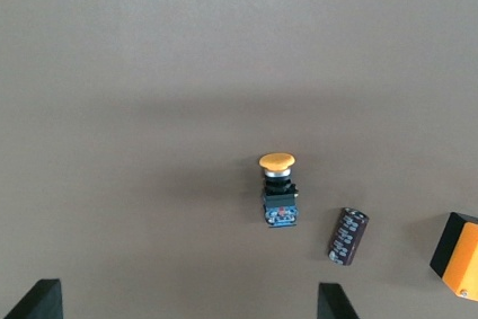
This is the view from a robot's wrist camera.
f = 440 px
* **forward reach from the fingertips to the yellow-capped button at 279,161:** 0.314 meters
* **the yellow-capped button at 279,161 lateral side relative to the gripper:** right
